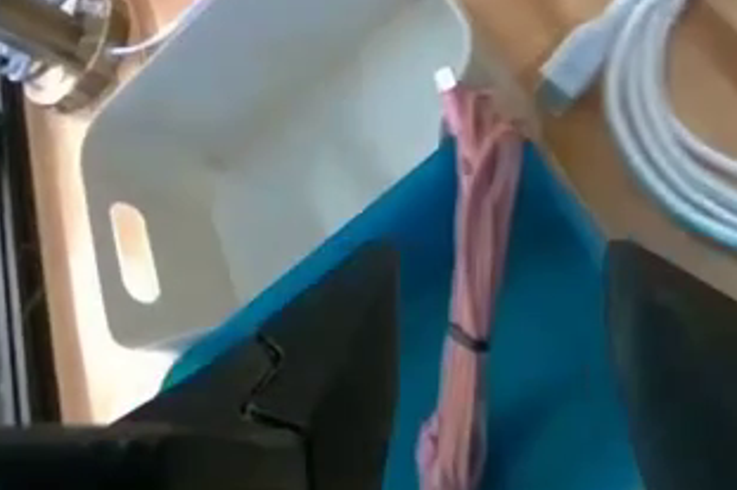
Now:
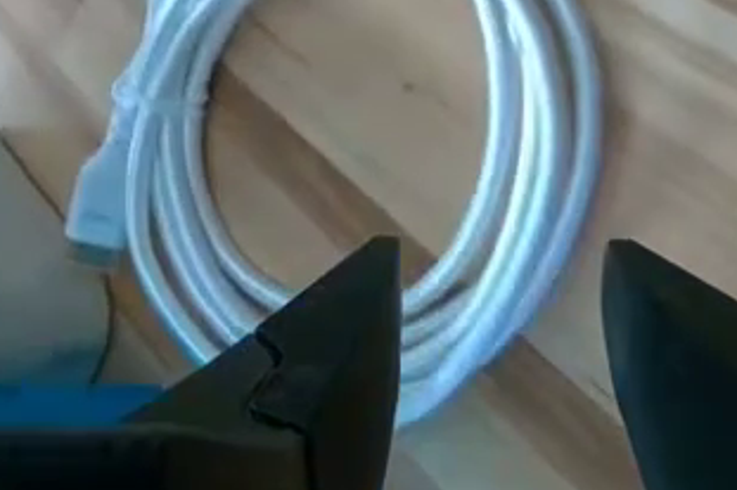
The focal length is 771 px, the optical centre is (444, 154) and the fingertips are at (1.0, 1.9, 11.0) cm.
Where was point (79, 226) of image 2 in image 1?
[554, 70]
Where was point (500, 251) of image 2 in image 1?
out of view
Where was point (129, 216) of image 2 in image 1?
[609, 76]
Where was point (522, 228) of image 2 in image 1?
out of view
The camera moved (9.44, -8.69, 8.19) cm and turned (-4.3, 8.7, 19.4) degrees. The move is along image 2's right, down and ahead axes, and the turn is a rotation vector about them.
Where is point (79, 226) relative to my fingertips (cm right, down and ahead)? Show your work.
Same point in image 1: (554, 70)
Lens distortion: small
Corrected for the turn = (554, 70) rotated by (4.3, -8.7, -19.4) degrees = (395, 0)
Parallax in x = 395 - 79 = 316 px
Pixels from centre = 395 - 444 = -49 px
Depth = (focal length · move right - pixels from centre · move ahead) / parallax = (771 · 9.44 - (-49) · 8.19) / 316 = (7278.24 - (-401.31)) / 316 = 7679.55 / 316 = 24.3 cm
Right of the camera = (x - centre x) · depth / focal length = (79 - 444) · 24.3 / 771 = -11.5 cm
Down from the camera = (y - centre y) · depth / focal length = (226 - 154) · 24.3 / 771 = 2.3 cm
From the fingertips = (right, down, depth) - fingertips = (-11.5, 2.3, 24.3) - (1.0, 1.9, 11.0) = (-12.5, 0.4, 13.3) cm
Between the fingers? no
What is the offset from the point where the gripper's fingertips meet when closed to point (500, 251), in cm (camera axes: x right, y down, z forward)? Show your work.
Same point in image 1: out of view, so can't triangulate
Estimated depth ≈ 17.3 cm
Right of the camera = (x - centre x) · depth / focal length = (500 - 444) · 17.3 / 771 = 1.3 cm
Down from the camera = (y - centre y) · depth / focal length = (251 - 154) · 17.3 / 771 = 2.2 cm
From the fingertips = (right, down, depth) - fingertips = (1.3, 2.2, 17.3) - (1.0, 1.9, 11.0) = (0.3, 0.3, 6.3) cm
Between the fingers? no
